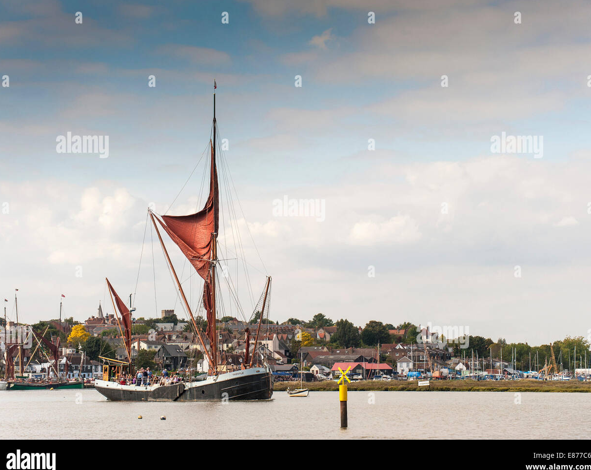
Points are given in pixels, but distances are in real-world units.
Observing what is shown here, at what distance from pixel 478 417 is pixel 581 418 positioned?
8505 millimetres

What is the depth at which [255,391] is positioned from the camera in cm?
7967

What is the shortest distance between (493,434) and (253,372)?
3804 cm

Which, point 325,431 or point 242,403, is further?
point 242,403

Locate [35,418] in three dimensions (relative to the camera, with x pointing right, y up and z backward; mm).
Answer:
(-23232, -16387, -63907)

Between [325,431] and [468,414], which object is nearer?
[325,431]

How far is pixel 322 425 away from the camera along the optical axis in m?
49.9

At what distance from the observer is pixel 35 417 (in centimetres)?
6532

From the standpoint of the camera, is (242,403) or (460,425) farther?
(242,403)

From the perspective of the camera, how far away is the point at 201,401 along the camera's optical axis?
258ft

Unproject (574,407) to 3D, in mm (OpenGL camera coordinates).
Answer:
(30076, -18592, -76943)

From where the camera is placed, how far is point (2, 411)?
76.4m

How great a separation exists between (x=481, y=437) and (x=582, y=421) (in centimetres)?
1740

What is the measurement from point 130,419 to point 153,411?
1058cm

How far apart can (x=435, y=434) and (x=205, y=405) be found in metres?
33.9

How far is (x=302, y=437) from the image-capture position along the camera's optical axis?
41678 mm

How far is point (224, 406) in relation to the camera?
71489 mm

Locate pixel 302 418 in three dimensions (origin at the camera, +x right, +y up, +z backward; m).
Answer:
(0.53, -14.67, -56.97)

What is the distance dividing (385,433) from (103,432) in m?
18.9

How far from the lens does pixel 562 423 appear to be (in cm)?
5416

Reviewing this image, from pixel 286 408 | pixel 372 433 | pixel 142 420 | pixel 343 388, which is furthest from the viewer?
pixel 286 408

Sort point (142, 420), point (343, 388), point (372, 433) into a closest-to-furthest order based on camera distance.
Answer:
point (343, 388), point (372, 433), point (142, 420)
